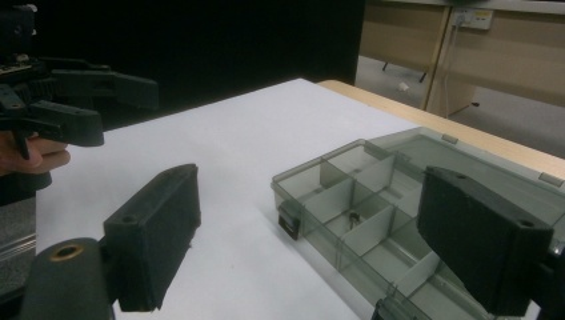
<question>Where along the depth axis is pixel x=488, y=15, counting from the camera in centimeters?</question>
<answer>I'd estimate 128 cm.</answer>
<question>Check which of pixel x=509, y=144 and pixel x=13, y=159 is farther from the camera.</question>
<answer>Pixel x=509, y=144 is more distant.</answer>
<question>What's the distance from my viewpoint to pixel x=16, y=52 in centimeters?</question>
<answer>22 cm from the camera.</answer>
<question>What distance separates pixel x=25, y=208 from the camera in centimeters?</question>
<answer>125 cm, roughly.</answer>
